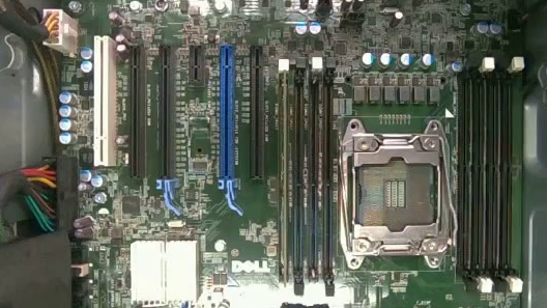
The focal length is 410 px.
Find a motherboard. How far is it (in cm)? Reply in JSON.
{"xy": [303, 142], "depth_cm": 28.3}
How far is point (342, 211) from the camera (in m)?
0.284
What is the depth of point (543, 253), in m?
0.268
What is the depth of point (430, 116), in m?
0.286
